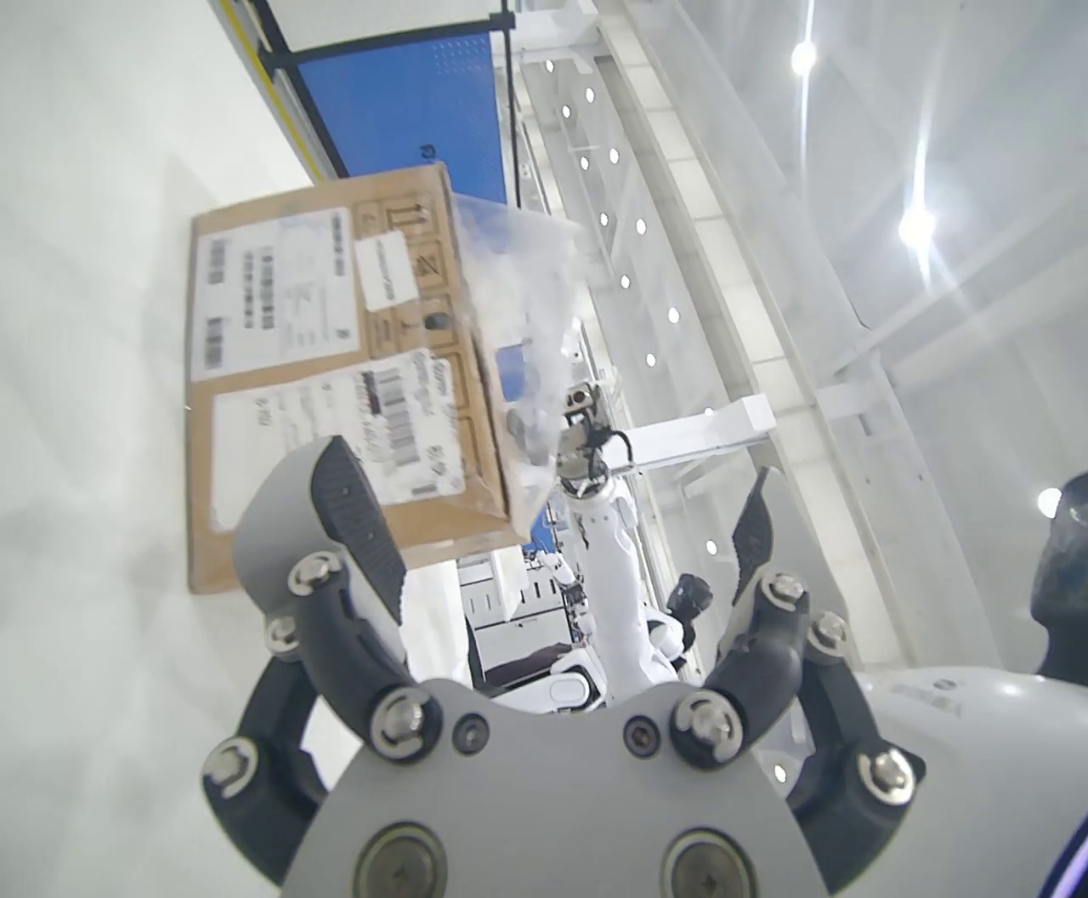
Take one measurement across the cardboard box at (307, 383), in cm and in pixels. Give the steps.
Actual size ≈ 16.1 cm
Edges: (187, 402), (481, 356)
Apparent size = √((481 - 187)² + (402 - 356)²) = 298 px
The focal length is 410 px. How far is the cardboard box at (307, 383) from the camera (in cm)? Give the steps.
Depth = focal length × actual size / apparent size = 410 × 16.1 / 298 = 22.2 cm
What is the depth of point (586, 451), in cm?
50.6
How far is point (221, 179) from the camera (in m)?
0.281
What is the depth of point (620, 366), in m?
7.570
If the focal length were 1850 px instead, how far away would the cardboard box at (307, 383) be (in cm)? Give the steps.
Depth = focal length × actual size / apparent size = 1850 × 16.1 / 298 = 99.9 cm
